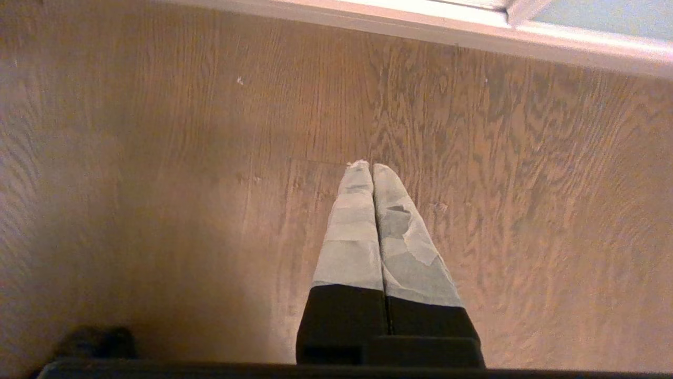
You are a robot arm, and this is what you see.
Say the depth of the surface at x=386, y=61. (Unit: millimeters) 556 mm
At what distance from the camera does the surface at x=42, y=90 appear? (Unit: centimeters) 53.7 cm
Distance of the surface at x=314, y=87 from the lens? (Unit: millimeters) 554 mm
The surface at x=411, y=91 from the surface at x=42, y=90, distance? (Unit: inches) 23.5 in
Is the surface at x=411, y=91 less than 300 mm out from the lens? No
